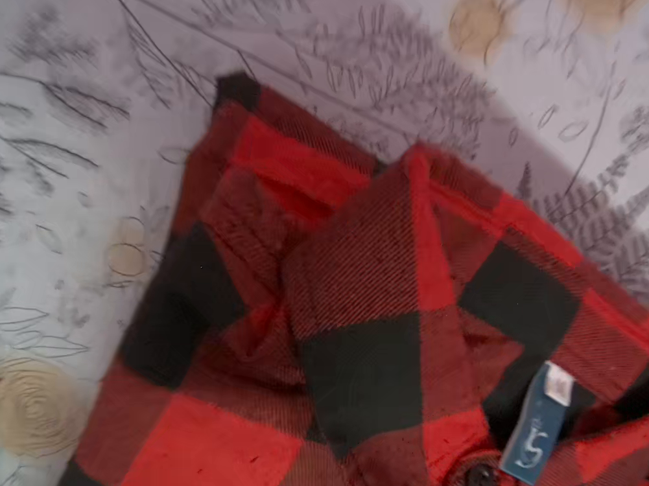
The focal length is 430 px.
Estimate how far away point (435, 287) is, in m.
0.134
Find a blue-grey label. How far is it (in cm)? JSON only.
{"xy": [545, 404], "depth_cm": 17.4}
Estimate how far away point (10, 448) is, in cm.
17.3
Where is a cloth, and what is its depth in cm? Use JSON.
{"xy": [364, 299], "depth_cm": 13.4}
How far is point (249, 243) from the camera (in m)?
0.141
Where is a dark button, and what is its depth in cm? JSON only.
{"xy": [480, 477], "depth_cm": 17.1}
